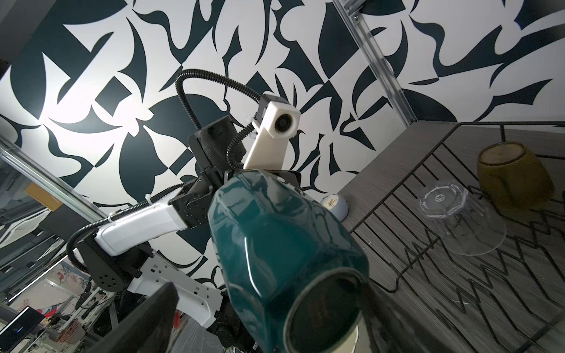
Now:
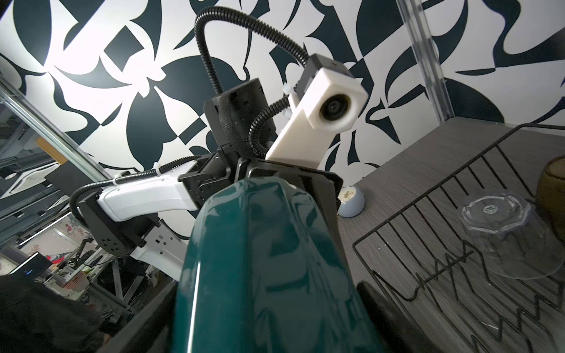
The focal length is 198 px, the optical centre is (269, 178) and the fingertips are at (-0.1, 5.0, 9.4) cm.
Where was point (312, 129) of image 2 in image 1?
[272, 139]
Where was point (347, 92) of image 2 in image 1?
[288, 112]
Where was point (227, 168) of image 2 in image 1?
[209, 186]
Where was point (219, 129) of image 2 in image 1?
[201, 155]
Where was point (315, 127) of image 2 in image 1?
[274, 137]
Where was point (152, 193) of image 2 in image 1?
[146, 220]
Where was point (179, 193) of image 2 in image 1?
[169, 215]
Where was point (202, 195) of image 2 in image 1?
[190, 212]
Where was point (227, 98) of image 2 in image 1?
[206, 131]
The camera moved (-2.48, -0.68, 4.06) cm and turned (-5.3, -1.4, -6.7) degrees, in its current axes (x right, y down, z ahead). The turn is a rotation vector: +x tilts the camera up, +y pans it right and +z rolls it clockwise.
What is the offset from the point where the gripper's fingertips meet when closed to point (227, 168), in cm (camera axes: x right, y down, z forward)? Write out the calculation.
Same point in image 1: (209, 186)
Lens distortion: small, but non-square pixels can throw off triangulation
Depth by eye ≈ 23.1 cm
Right of the camera = (x − centre x) × depth / focal length = (227 − 269) × 23.1 / 198 = -4.9 cm
Down from the camera = (y − centre y) × depth / focal length = (168 − 178) × 23.1 / 198 = -1.2 cm
From the fingertips = (right, down, depth) − fingertips = (-4.9, -1.2, 23.1) − (-0.1, 5.0, 9.4) = (-4.8, -6.2, 13.7) cm
Between the fingers? no
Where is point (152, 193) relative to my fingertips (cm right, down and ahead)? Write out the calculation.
Same point in image 1: (146, 220)
Lens distortion: small
With the camera's turn undone = (146, 220) rotated by (5.3, 1.4, 6.7) degrees = (151, 187)
Parallax in y = 187 − 193 = -6 px, too small to triangulate
Depth by eye ≈ 29.5 cm
Right of the camera = (x − centre x) × depth / focal length = (152 − 269) × 29.5 / 198 = -17.4 cm
Down from the camera = (y − centre y) × depth / focal length = (193 − 178) × 29.5 / 198 = 2.2 cm
From the fingertips = (right, down, depth) − fingertips = (-17.4, 2.2, 29.5) − (-0.1, 5.0, 9.4) = (-17.3, -2.8, 20.1) cm
Between the fingers? no
